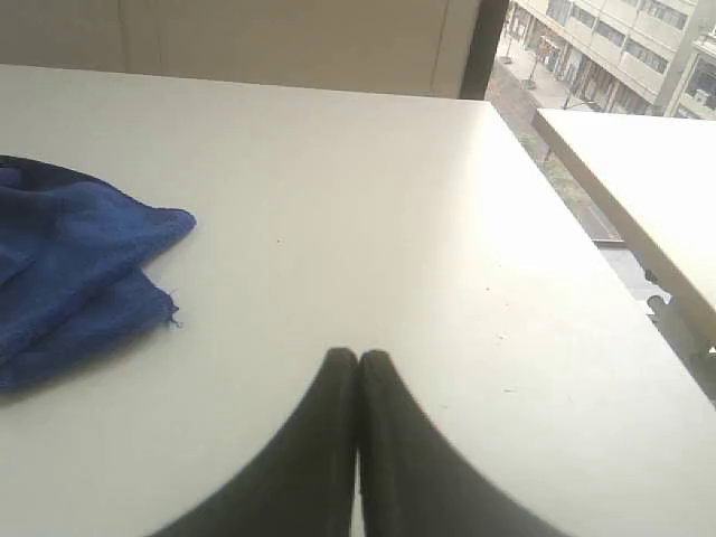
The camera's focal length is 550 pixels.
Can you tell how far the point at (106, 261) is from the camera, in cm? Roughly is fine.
36 cm

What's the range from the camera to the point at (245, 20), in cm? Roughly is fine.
93 cm

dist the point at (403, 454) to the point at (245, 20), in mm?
960 mm

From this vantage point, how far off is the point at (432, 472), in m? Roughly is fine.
0.07 m

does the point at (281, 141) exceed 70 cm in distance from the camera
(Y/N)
N

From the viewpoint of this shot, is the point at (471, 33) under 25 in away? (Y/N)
N

